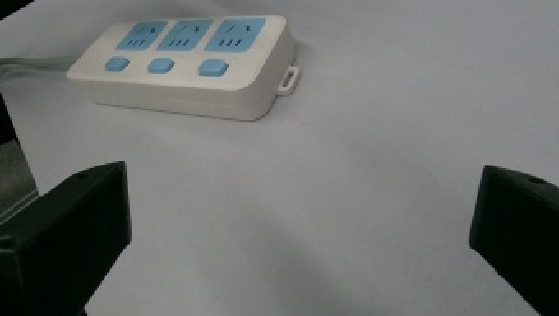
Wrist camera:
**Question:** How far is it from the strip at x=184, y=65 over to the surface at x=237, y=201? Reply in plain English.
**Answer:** Around 9.4 cm, point to point.

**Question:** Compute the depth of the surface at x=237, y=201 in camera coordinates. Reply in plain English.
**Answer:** Maybe 18.5 cm.

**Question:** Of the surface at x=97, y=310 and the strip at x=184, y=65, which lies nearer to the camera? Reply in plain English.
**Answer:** That would be the surface at x=97, y=310.

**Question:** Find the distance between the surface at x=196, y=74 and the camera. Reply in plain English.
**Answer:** The depth is 20.9 cm.

